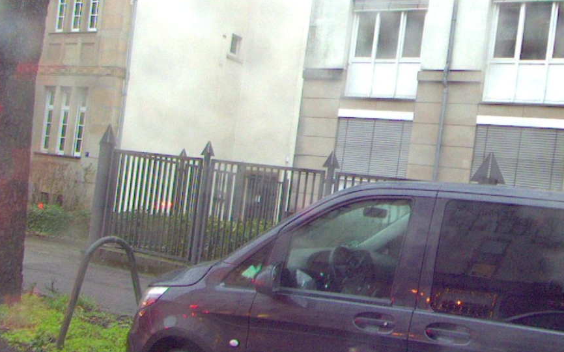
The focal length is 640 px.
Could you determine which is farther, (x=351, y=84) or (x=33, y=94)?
(x=351, y=84)

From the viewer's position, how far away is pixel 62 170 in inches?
853

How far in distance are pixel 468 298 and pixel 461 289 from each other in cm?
6

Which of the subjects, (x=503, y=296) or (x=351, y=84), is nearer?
(x=503, y=296)

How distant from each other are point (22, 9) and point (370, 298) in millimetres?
5408

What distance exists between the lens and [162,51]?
2331 cm

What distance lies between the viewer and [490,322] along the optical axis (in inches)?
118

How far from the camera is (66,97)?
77.5 ft

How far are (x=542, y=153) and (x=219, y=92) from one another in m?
14.8

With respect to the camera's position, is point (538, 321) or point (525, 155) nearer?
point (538, 321)

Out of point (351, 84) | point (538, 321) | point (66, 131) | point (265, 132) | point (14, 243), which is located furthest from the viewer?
point (265, 132)

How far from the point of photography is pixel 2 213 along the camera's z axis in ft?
23.0

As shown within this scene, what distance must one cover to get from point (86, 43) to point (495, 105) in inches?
563

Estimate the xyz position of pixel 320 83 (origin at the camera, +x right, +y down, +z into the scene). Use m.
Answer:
(1.05, -2.31, 17.08)

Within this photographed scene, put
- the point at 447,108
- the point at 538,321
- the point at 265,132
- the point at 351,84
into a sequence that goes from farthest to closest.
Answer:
the point at 265,132, the point at 351,84, the point at 447,108, the point at 538,321

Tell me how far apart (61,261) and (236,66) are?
15.2 m

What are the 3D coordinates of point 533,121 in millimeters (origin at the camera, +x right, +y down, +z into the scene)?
(5533, -1188, 13578)

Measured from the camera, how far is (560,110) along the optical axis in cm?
1324

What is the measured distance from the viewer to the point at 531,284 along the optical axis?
2.91 metres

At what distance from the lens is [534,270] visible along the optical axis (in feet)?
9.61

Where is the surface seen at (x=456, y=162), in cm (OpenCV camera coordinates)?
(404, -31, 1455)

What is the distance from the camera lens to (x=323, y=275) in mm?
3942

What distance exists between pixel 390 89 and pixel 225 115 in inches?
434
